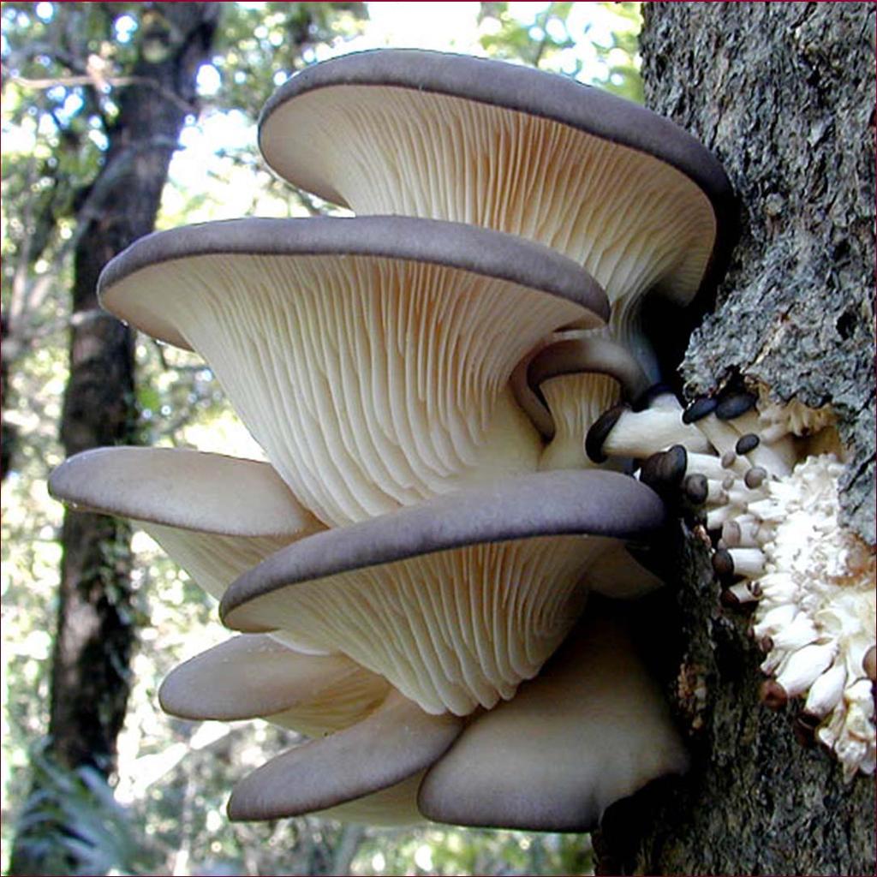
- depth reading for the spot at pixel (781, 273): 330 millimeters
- Distance (the fan-shaped mushroom cap at pixel (360, 343), the mushroom growing on bark at pixel (433, 437)): 28 millimeters
- camera-to-mushroom growing on bark at pixel (433, 437) distance: 353 millimeters
- distance camera to the fan-shaped mushroom cap at pixel (360, 343): 345 millimeters
